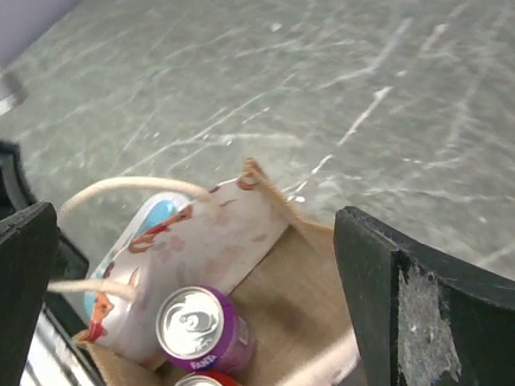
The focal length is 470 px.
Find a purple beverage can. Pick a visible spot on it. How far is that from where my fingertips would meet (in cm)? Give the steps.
Where the fingertips would meet: at (204, 208), depth ≈ 14.9 cm
Purple beverage can: at (203, 335), depth ≈ 35.0 cm
Forward = object depth − fingertip depth = 35.0 − 14.9 = 20.1 cm
Right of the fingertips ≈ -0.5 cm
Down from the fingertips ≈ 11.9 cm
Straight-line distance = √(forward² + right² + down²) = √(20.1² + (-0.5)² + 11.9²) = 23.4 cm
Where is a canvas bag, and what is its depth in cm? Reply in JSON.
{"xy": [290, 297], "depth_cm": 45.6}
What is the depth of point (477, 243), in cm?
44.0
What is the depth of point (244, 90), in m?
0.600
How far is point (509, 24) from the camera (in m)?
0.549
